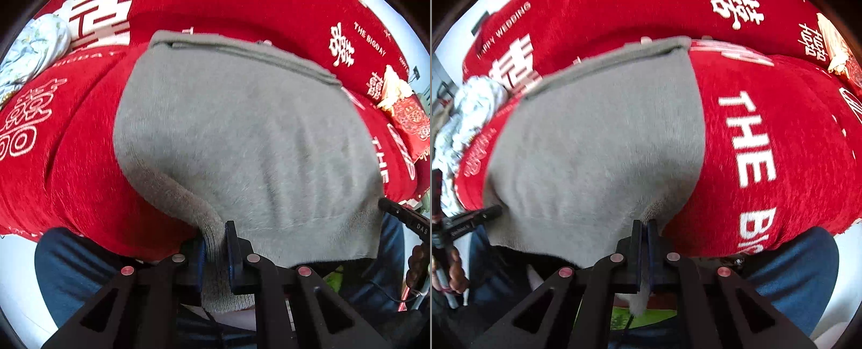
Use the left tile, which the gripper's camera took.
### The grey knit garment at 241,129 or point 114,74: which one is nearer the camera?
the grey knit garment at 241,129

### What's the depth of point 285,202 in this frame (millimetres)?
132 millimetres

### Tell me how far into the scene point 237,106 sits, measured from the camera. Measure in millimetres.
152 millimetres

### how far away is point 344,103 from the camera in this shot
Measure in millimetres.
241 millimetres

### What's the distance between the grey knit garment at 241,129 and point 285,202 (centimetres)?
7.5 centimetres

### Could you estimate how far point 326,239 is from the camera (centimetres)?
14.2 centimetres

